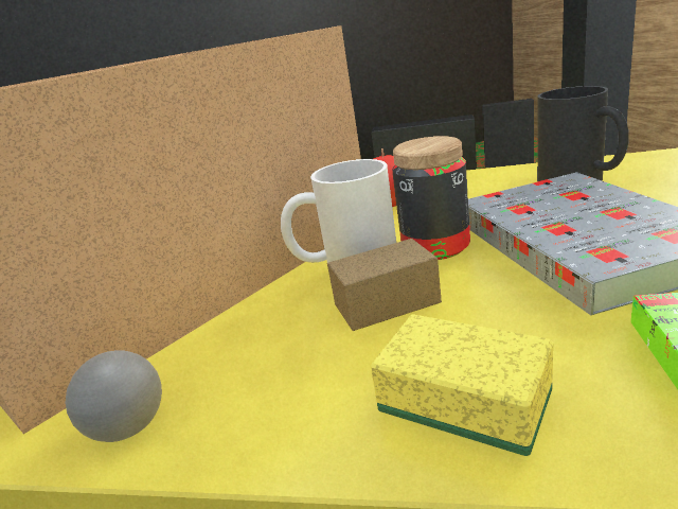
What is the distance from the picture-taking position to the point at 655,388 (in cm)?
29.3

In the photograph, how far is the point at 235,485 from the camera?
0.28 metres

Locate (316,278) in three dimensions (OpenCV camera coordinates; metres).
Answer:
(-0.023, 0.024, 0.494)

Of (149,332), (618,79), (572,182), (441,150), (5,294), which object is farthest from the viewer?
(618,79)

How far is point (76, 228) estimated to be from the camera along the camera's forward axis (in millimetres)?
354

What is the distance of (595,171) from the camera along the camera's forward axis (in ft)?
1.92

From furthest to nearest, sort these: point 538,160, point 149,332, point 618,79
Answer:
point 618,79 → point 538,160 → point 149,332

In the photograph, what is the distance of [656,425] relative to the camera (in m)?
0.27

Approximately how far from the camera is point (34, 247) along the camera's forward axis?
1.101ft

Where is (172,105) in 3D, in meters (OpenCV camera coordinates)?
(-0.131, -0.117, 0.391)

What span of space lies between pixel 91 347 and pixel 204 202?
14.5cm

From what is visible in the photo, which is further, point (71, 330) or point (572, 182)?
point (572, 182)

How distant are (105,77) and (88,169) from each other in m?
0.07

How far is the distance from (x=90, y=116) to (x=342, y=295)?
0.735 feet

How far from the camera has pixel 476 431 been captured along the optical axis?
0.28m

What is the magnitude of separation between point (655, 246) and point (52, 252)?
446mm

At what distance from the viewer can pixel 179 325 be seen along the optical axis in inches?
16.93

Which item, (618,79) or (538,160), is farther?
(618,79)

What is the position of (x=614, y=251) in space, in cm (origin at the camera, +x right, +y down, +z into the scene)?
(21.6, -0.2, 39.0)

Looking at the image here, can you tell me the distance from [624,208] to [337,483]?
14.35 inches

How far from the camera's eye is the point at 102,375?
30.3cm

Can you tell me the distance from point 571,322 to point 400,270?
129 mm

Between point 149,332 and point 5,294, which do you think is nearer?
point 5,294
